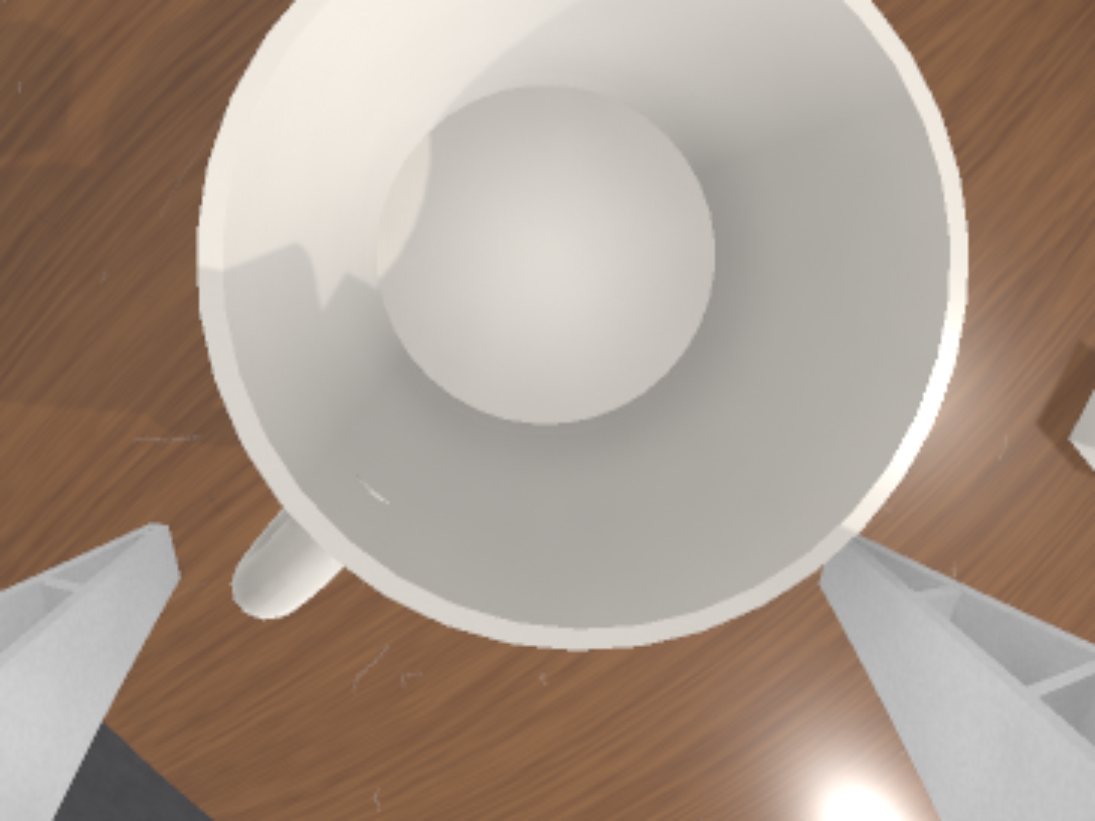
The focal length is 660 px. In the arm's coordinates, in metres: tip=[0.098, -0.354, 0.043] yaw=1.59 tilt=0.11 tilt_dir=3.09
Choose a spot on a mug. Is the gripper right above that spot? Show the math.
Mug: at (577, 264)
Spot straight below the gripper: (498, 421)
Error right in the image ≈ 0.019 m
Error up in the image ≈ 0.039 m
Image right, in the arm's axes = (cos(yaw), sin(yaw)) = (cos(1.59), sin(1.59)) = (-0.019, 1.000)
Image up, in the arm's axes = (-sin(yaw), cos(yaw)) = (-1.000, -0.019)
Move = error right * image right + error up * image up = 0.019 * (-0.019, 1.000) + 0.039 * (-1.000, -0.019) = (-0.039, 0.018) m
New position = tip + move = (0.098, -0.354) + (-0.039, 0.018) = (0.059, -0.336) m
Length of the move = sqrt((-0.039)^2 + 0.018^2) = 0.043 m
Lined up (within 0.02 m)? 0.043 >= 0.02, so no
